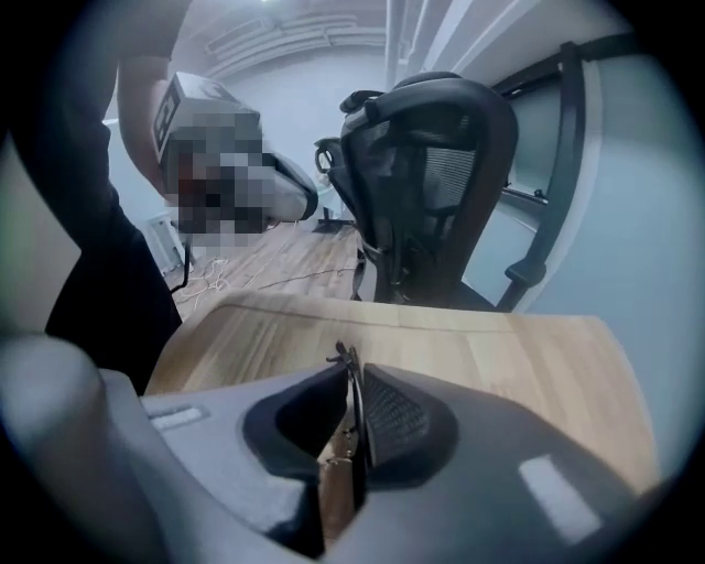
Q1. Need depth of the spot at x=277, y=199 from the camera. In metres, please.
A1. 0.094

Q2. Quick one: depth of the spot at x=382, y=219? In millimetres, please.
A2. 493

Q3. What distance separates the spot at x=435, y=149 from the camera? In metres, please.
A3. 0.231

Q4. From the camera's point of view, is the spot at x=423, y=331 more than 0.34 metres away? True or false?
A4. False.

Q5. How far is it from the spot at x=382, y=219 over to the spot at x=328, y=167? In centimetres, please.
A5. 48.6

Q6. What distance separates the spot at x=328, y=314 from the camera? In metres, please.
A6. 0.185

